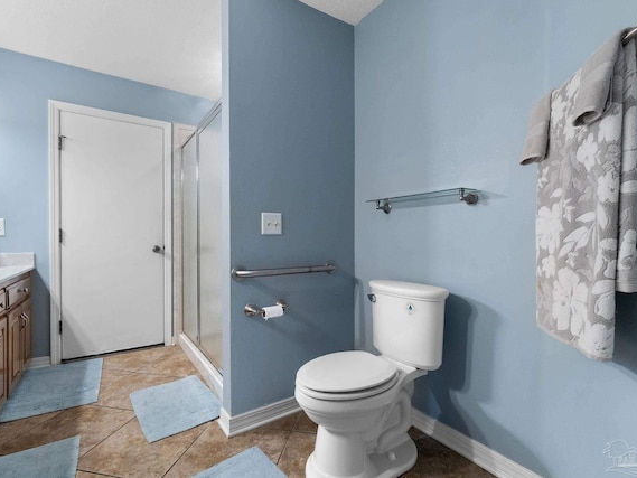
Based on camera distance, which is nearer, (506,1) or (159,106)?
(506,1)

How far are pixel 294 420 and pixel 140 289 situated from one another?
175 cm

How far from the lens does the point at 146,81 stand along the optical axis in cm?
256

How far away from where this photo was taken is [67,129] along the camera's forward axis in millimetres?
2283

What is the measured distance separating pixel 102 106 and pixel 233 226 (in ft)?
6.16

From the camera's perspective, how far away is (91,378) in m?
2.05

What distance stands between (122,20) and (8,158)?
1.28 metres

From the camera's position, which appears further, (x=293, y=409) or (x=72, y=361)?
(x=72, y=361)

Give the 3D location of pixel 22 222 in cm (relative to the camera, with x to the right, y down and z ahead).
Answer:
(-214, -12, 216)

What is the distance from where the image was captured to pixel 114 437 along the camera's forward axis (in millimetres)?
1466

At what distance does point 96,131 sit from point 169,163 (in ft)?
1.85

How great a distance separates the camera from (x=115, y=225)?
2.45 meters

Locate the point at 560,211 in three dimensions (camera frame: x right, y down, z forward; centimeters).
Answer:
(76, -9, 101)

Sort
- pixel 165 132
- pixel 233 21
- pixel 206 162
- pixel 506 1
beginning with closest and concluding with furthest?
pixel 506 1 → pixel 233 21 → pixel 206 162 → pixel 165 132

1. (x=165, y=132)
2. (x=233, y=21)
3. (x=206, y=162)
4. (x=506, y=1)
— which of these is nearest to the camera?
(x=506, y=1)

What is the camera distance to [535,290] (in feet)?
3.86

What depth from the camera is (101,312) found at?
2.43 meters

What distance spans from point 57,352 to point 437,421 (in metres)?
2.66

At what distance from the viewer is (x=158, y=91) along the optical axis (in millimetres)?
2648

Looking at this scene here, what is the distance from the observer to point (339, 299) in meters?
1.92

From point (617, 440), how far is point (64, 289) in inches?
125

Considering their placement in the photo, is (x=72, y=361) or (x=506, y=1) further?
(x=72, y=361)

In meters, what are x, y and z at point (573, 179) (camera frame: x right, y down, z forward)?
(0.77, -0.18, 0.96)
